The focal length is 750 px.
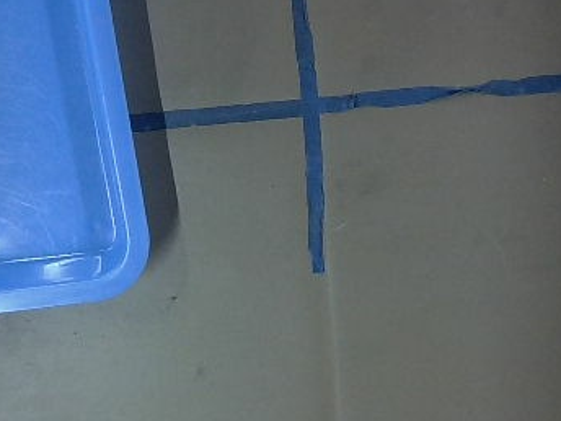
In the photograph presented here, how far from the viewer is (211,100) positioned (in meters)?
0.447

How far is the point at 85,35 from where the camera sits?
43.5 cm

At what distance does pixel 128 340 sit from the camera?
475mm

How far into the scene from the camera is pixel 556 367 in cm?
48.2

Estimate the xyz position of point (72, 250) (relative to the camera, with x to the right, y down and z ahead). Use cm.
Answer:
(-12.8, 2.5, 46.2)

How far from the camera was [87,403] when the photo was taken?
0.483m

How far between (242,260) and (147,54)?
13.4 cm

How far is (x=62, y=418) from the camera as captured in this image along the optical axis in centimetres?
48.5

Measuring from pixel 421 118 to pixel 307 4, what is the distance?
0.093 metres

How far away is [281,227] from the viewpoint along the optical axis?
0.462 meters

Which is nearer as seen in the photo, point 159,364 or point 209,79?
point 209,79

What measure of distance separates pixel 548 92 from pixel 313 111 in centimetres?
13.8

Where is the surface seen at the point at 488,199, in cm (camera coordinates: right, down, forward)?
(12.6, -0.6, 46.0)

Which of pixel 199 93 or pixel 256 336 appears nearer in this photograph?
pixel 199 93

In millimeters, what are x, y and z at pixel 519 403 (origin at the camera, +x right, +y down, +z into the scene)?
(156, 126, 486)

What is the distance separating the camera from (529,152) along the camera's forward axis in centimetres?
45.5

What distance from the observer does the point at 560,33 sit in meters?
0.442

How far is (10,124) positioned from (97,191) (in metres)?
0.063

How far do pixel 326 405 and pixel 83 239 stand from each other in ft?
0.616

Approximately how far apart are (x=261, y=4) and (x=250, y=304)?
0.179 metres
